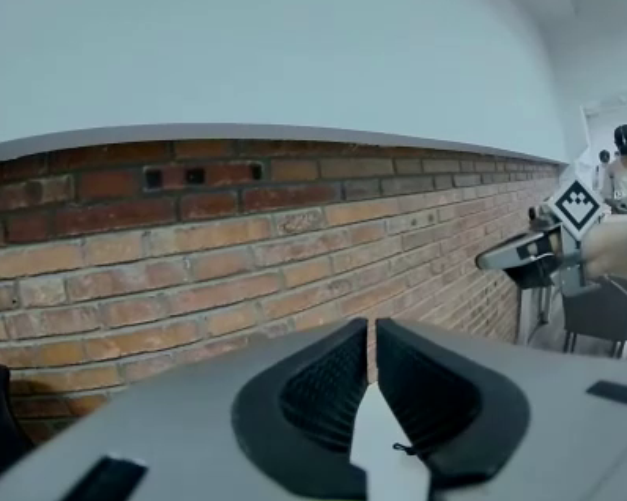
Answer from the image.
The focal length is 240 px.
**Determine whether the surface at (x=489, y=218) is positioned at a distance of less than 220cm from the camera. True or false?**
True

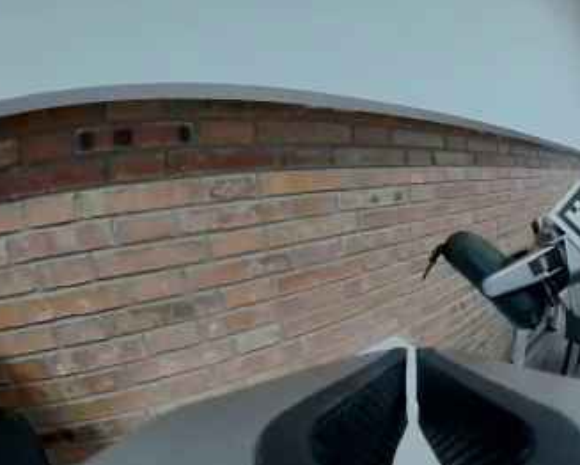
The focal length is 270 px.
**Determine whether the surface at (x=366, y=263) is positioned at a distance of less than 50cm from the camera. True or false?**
False

